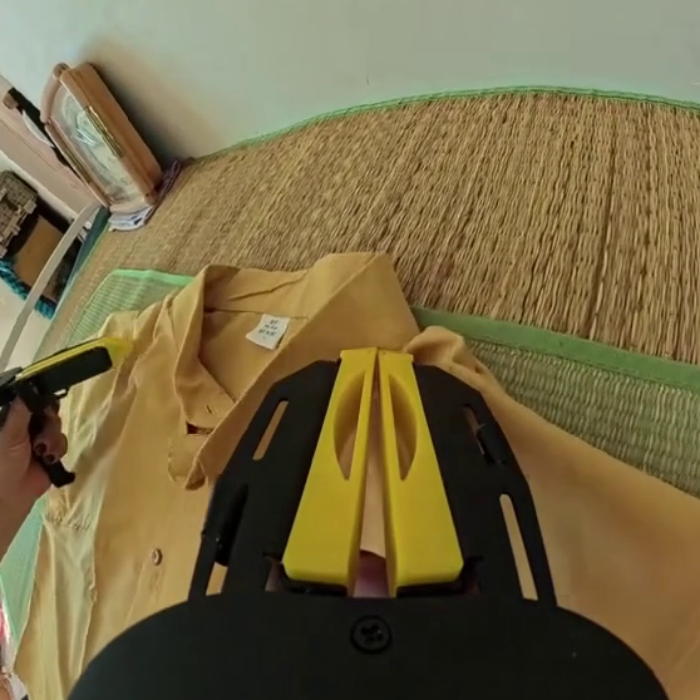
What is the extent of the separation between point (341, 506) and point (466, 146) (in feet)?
0.816

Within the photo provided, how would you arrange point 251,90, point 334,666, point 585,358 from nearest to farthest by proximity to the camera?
point 334,666 → point 585,358 → point 251,90

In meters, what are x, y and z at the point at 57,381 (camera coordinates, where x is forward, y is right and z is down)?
(0.268, -0.279, 0.027)

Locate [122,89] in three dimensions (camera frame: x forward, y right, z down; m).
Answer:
(0.409, -0.372, -0.419)

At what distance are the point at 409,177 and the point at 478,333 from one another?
136mm

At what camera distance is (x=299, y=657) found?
4.0 cm

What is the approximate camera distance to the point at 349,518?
0.066 meters

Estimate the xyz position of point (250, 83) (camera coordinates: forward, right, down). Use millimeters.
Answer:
(339, -121, -313)

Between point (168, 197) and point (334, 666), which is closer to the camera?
point (334, 666)

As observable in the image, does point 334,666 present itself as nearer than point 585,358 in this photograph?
Yes

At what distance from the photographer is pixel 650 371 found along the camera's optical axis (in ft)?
0.376

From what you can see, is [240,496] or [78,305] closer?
[240,496]

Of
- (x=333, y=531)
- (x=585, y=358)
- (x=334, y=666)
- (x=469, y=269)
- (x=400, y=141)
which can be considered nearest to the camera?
(x=334, y=666)

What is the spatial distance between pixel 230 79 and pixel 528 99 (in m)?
0.339

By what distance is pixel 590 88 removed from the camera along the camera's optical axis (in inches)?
7.30

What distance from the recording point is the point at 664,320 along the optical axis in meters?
0.119

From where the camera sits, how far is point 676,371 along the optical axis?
4.25 inches

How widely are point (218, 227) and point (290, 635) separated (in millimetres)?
383

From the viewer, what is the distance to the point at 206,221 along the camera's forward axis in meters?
0.381

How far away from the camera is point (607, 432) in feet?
0.382

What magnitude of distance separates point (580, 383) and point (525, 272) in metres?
0.064

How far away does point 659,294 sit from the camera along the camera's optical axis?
0.406 ft

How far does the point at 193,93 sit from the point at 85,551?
1.821 feet
